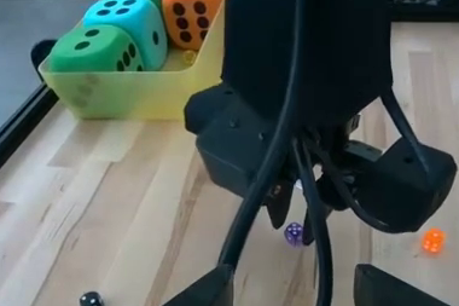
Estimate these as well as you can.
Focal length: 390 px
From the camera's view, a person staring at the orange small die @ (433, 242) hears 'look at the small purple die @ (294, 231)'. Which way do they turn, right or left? left
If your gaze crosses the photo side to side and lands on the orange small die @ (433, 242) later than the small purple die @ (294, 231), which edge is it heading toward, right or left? right
